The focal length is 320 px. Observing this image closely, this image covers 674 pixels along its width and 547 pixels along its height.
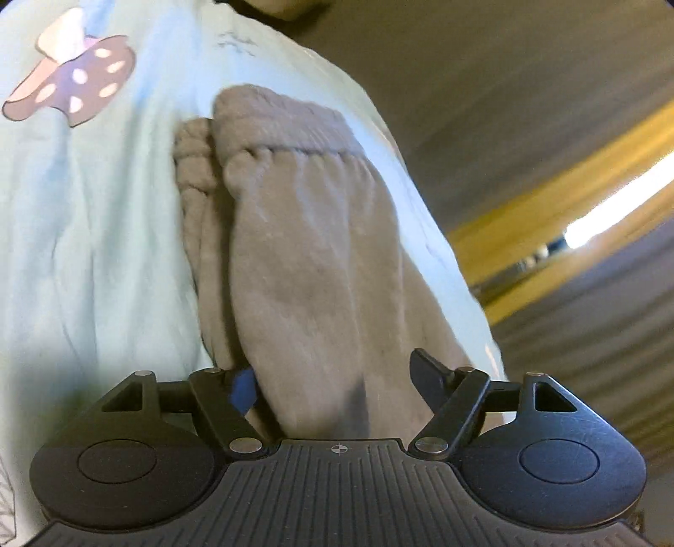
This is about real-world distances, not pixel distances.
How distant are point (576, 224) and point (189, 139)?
3.877 ft

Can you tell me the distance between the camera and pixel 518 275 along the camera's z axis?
102.1cm

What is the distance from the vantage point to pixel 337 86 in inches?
18.55

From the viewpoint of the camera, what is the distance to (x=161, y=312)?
128mm

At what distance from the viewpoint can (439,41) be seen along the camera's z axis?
3.022 ft

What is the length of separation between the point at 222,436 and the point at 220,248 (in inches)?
3.68

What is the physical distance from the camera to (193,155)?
0.151m

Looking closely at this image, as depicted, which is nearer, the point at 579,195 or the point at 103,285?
the point at 103,285

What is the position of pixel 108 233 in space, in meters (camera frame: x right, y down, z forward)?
(-0.111, -0.023, 0.120)

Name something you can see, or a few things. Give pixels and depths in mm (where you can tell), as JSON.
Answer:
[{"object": "grey pants", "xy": [303, 261]}, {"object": "yellow strip", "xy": [547, 197], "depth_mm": 903}]

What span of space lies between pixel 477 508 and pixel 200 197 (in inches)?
6.52

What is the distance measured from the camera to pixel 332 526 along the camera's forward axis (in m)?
0.040

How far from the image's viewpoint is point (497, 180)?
3.223ft

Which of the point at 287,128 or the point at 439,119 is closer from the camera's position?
the point at 287,128

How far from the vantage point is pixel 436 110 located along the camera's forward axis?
3.345ft

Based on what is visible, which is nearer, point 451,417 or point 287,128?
point 451,417

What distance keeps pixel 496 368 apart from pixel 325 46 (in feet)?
4.785

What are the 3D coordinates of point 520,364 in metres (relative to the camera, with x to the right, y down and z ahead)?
(0.752, 0.348, 1.134)
